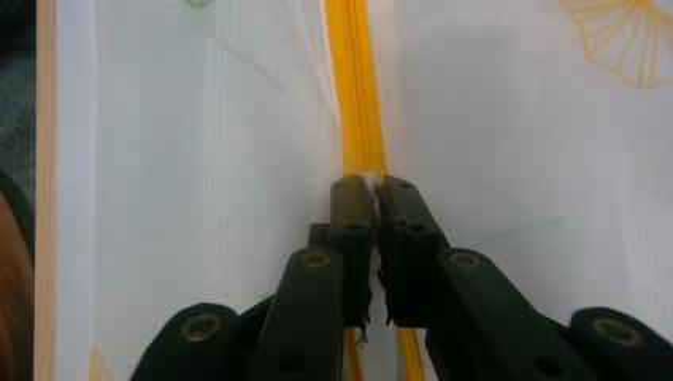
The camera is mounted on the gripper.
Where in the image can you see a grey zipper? Not in view.
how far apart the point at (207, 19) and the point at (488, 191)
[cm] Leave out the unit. 11.8
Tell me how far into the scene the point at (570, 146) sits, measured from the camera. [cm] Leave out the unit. 13.1
